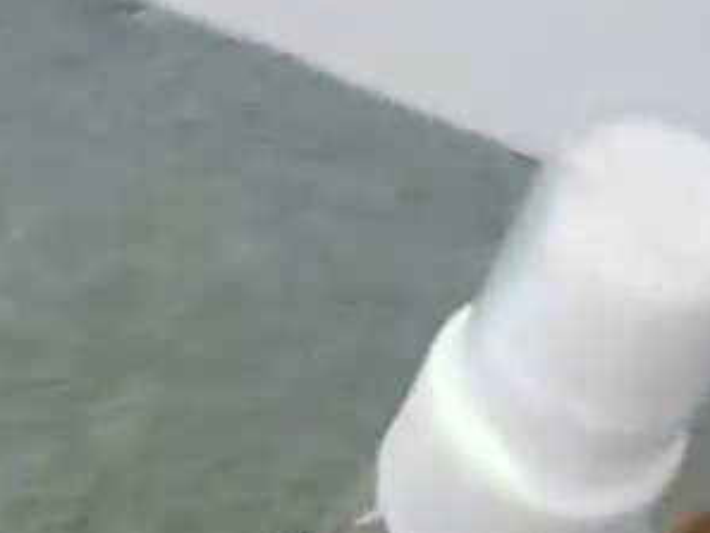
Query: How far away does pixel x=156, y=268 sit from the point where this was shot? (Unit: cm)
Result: About 44.3 cm
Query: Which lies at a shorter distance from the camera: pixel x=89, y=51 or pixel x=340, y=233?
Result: Pixel x=340, y=233
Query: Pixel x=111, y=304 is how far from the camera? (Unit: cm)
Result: About 42.4 cm
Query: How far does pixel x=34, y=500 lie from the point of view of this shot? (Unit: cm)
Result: About 36.0 cm
